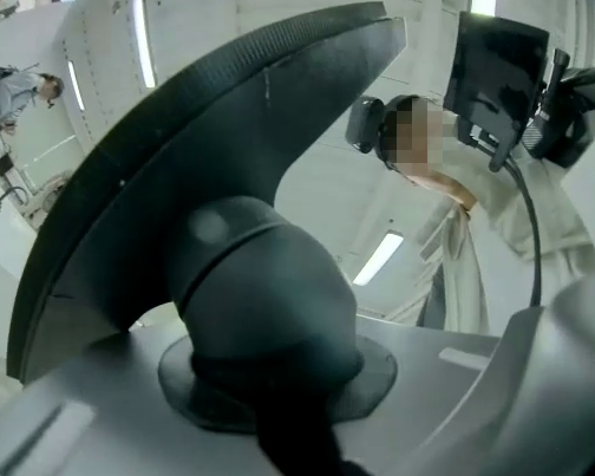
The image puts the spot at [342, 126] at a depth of 1.5 meters.
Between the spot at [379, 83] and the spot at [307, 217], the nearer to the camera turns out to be the spot at [379, 83].
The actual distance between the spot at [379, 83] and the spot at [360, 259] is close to 2.2 meters.
